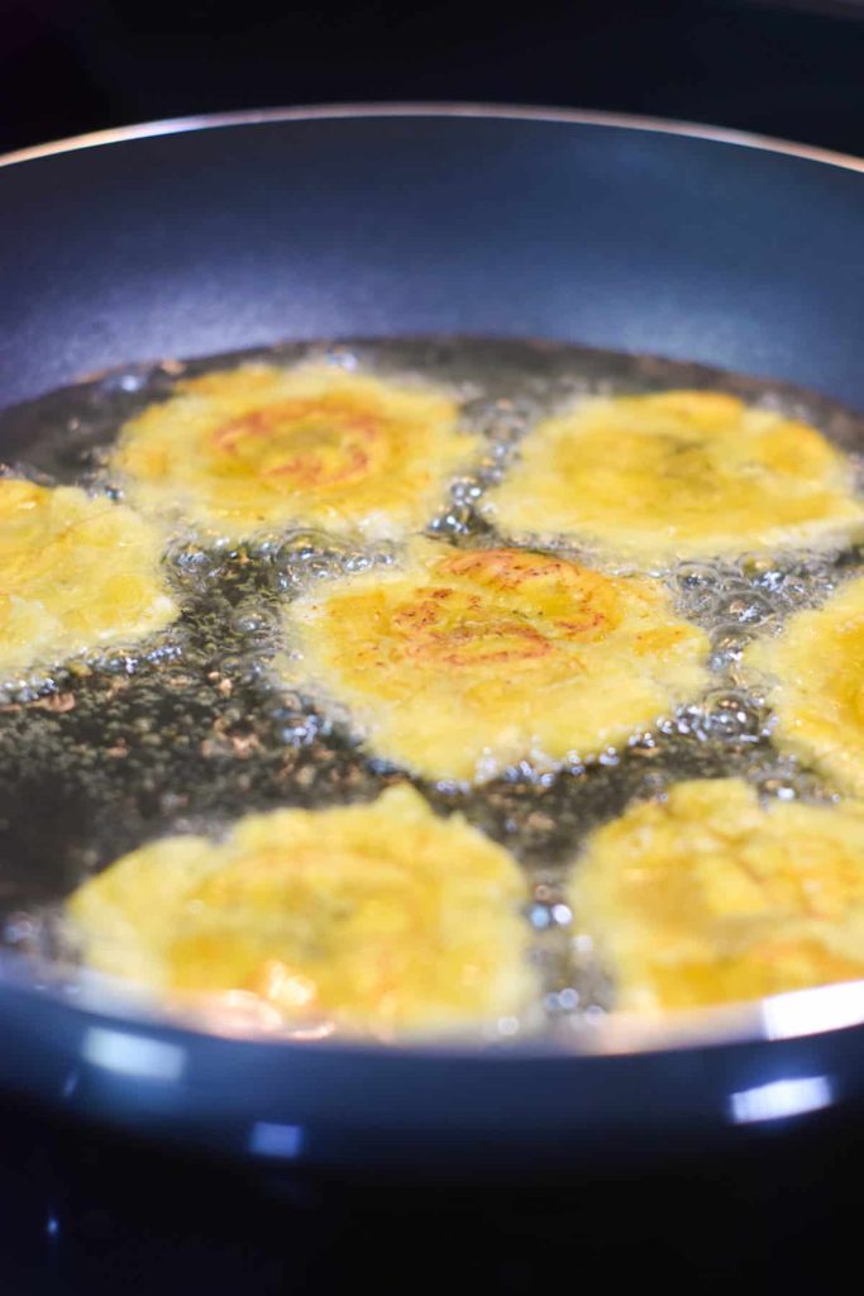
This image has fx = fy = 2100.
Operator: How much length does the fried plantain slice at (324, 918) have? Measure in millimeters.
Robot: approx. 72 millimeters
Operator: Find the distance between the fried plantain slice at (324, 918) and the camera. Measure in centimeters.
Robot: approx. 32.8 centimeters
